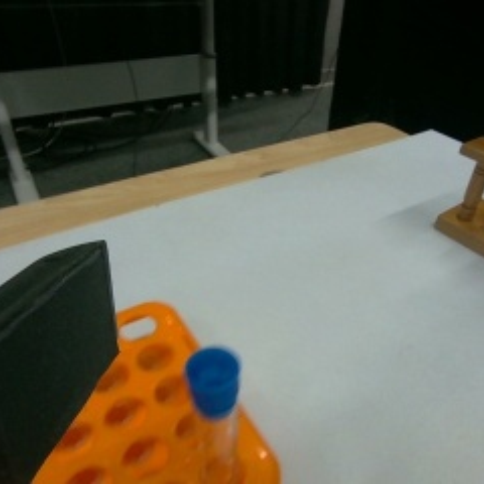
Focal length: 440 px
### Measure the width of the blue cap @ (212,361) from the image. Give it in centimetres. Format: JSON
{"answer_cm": 1.4}

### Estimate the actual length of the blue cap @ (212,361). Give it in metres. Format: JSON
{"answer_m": 0.020}

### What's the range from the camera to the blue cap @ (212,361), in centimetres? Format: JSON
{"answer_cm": 13.1}

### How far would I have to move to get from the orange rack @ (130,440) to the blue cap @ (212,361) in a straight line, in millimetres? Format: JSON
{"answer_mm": 78}

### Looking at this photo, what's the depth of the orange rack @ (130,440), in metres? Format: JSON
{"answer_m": 0.178}

